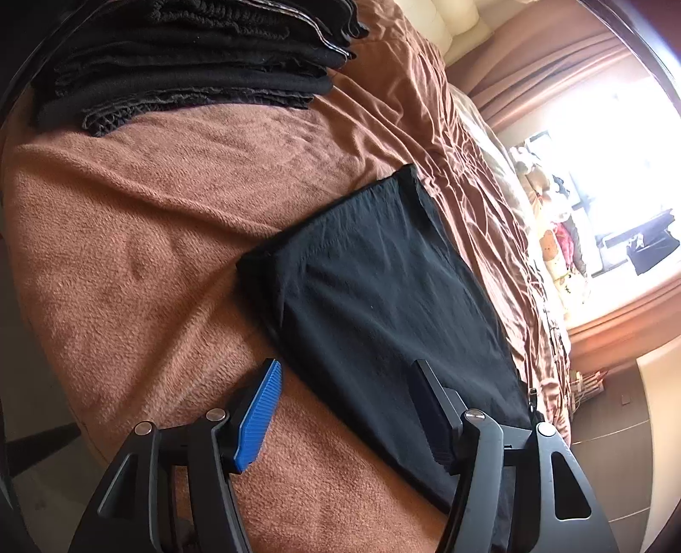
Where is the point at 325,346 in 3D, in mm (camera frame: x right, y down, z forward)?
(-8, 26, 133)

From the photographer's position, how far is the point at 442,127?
487 millimetres

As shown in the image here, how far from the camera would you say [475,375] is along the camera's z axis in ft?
0.775

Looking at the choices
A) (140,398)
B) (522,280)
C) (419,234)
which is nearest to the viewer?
(140,398)

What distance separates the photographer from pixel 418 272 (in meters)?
0.228

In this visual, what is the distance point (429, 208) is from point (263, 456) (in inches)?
11.21

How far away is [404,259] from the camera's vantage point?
0.222 meters

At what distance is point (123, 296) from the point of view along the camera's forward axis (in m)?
0.079

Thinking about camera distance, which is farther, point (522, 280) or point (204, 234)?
point (522, 280)

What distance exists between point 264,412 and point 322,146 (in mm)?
224

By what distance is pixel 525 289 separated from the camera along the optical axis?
1.798 ft

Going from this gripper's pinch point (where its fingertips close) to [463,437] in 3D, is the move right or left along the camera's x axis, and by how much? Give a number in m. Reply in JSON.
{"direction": "right", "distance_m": 0.039}

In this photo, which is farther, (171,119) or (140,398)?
(171,119)

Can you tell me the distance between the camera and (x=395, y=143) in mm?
331

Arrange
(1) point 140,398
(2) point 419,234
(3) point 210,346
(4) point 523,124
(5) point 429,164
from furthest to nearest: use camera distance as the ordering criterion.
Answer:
1. (4) point 523,124
2. (5) point 429,164
3. (2) point 419,234
4. (3) point 210,346
5. (1) point 140,398

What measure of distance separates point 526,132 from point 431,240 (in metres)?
1.550

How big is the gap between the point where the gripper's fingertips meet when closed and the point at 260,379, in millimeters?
47

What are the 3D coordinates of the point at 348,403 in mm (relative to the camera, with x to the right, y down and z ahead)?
(4, 57, 129)

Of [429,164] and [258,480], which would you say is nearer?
[258,480]

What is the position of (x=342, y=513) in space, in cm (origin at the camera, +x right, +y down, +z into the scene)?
(0.1, 11.4, 10.2)

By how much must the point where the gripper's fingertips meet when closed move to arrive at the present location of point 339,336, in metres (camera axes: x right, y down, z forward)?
(-0.001, -0.013, 0.011)

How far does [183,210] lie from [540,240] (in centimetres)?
182.2

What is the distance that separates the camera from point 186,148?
11.9cm

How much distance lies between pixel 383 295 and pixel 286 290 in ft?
0.263

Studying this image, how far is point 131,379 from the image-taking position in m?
0.073

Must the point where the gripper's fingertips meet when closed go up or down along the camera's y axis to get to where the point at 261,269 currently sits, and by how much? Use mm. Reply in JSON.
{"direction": "up", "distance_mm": 46}

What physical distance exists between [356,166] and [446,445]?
0.238m
